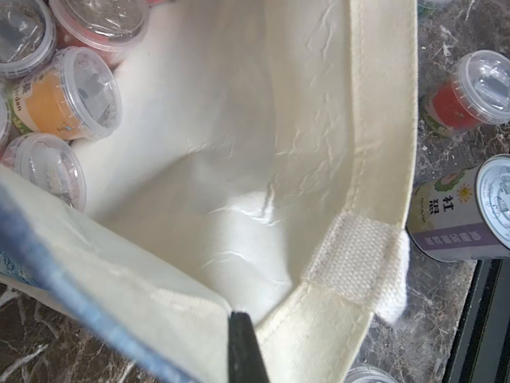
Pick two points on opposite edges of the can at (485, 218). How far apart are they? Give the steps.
Actual size ≈ 7.1 cm
Edges: (483, 162), (487, 258)
Apparent size = sqrt((487 - 483)^2 + (258 - 162)^2) = 96 px
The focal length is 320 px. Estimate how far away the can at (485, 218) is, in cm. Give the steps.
Depth = focal length * actual size / apparent size = 320 * 7.1 / 96 = 23.7 cm
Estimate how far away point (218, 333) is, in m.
0.080
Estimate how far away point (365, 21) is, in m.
0.143
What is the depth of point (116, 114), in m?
0.260
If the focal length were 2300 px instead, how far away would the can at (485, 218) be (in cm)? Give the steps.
Depth = focal length * actual size / apparent size = 2300 * 7.1 / 96 = 170.1 cm
